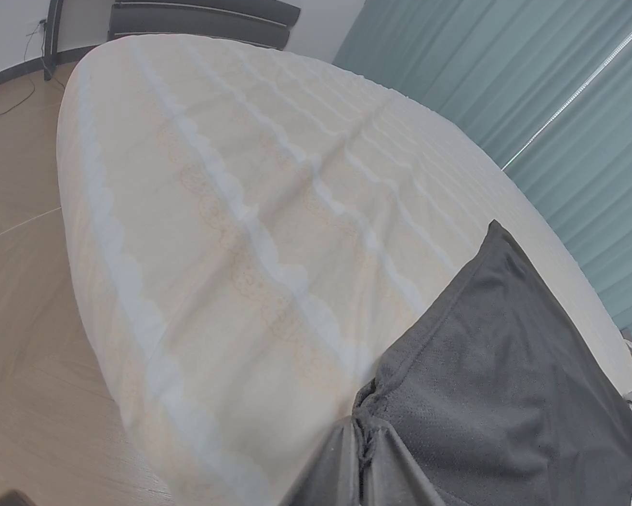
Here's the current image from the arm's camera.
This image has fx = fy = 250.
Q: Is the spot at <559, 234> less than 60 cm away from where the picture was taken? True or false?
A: false
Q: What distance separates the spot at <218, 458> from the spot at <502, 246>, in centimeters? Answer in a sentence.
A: The spot at <502, 246> lies at a distance from the spot at <218, 458> of about 38.3 cm.
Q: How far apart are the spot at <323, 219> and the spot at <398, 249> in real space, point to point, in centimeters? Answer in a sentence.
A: The spot at <323, 219> and the spot at <398, 249> sit about 6.5 cm from each other.
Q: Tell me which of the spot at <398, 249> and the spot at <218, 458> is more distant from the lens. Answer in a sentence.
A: Of the spot at <398, 249> and the spot at <218, 458>, the more remote from the camera is the spot at <398, 249>.
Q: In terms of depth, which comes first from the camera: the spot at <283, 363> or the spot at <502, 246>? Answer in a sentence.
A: In the comparison between the spot at <283, 363> and the spot at <502, 246>, the closer to the camera is the spot at <283, 363>.
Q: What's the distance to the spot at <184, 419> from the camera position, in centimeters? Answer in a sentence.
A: The estimated depth of the spot at <184, 419> from the camera is 8.2 cm.
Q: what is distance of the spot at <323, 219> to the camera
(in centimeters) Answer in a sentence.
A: The spot at <323, 219> is at a depth of 17.7 cm.
